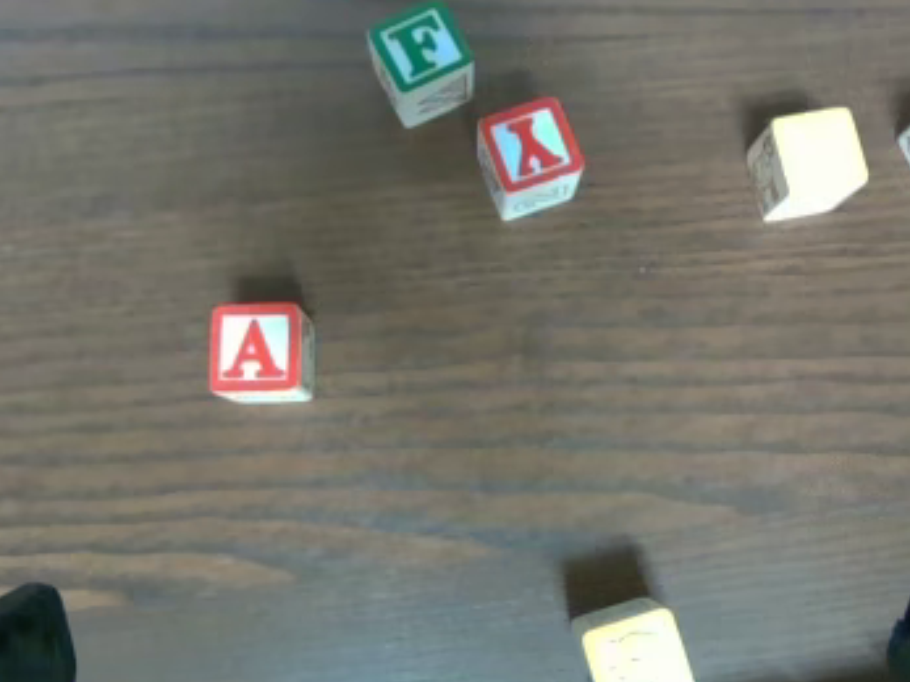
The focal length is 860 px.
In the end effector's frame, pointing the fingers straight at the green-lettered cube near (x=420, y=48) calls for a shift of 0.02 metres left and 0.03 metres up.
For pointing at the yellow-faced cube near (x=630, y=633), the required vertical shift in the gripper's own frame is down.
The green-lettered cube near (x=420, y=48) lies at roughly 0.31 metres from the camera.
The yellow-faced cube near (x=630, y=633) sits 0.19 metres from the gripper's fingertips.
